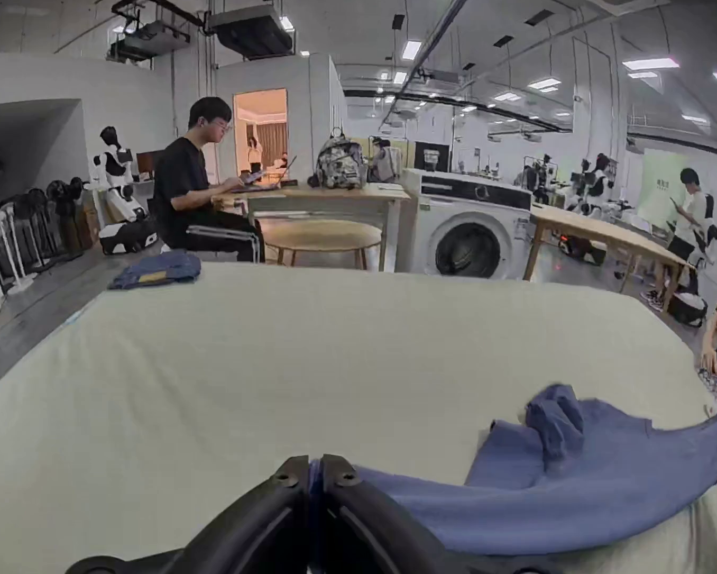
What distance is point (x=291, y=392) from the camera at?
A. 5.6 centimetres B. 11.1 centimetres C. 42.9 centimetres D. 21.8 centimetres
C

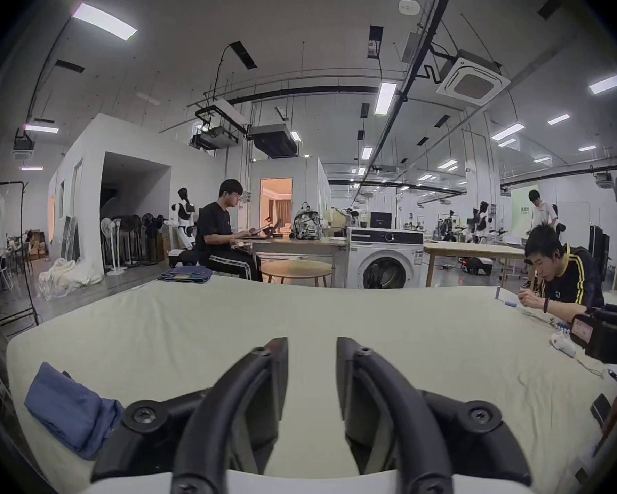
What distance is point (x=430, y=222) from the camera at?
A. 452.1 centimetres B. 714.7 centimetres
B

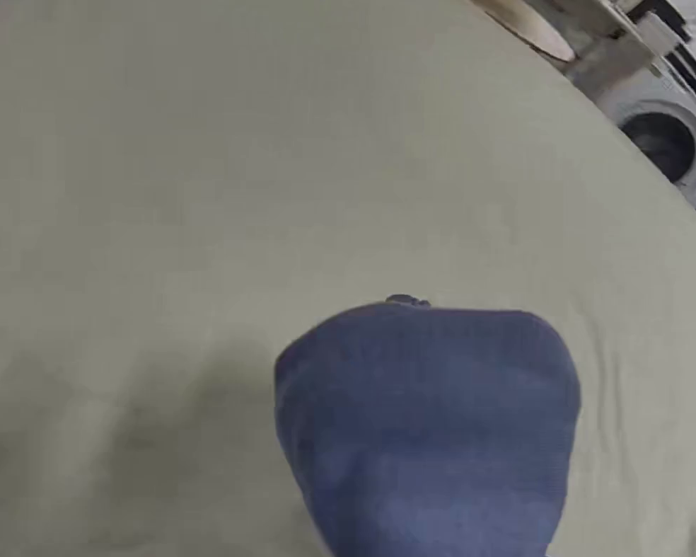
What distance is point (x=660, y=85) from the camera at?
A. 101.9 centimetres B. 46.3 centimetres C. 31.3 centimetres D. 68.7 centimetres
A

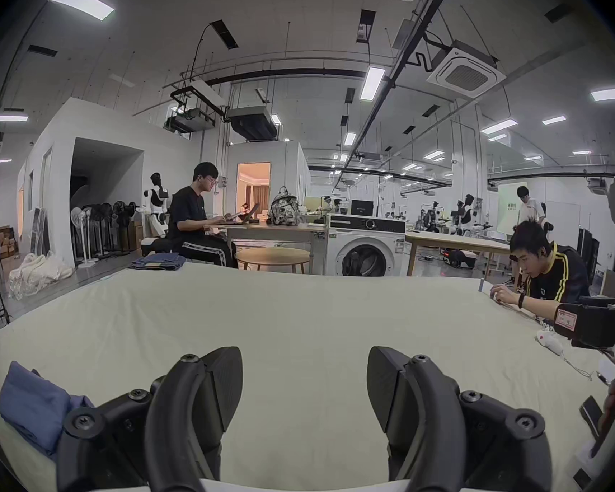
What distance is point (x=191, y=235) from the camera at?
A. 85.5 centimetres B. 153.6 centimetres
B

